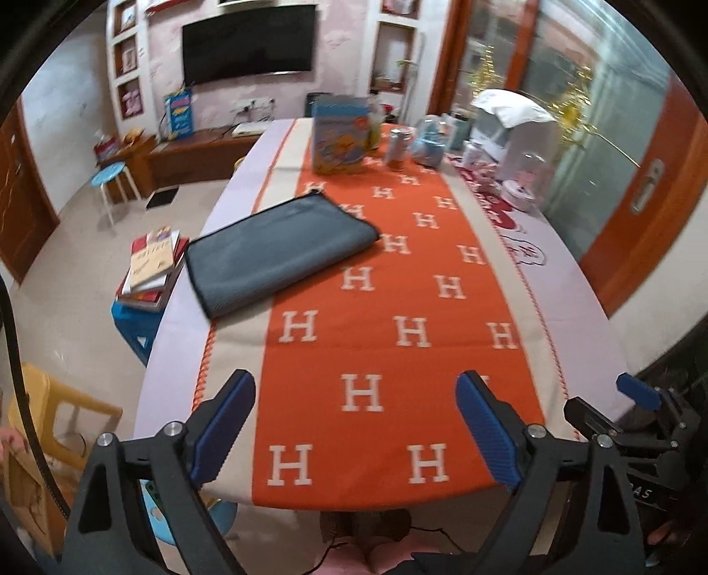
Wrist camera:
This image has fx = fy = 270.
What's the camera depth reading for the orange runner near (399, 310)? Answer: 0.379 m.
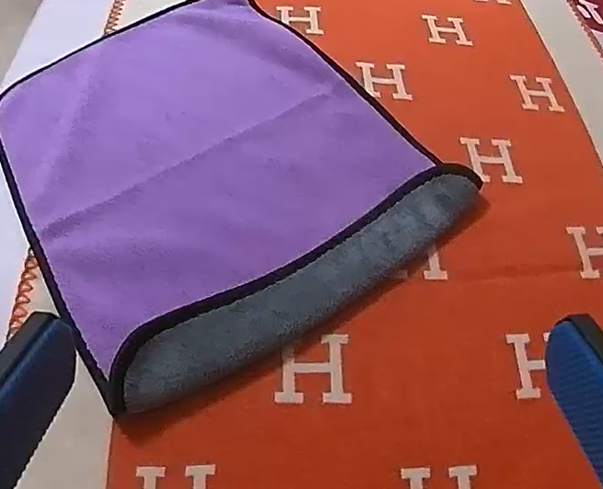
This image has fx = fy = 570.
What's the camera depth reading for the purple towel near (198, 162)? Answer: 0.420 m.
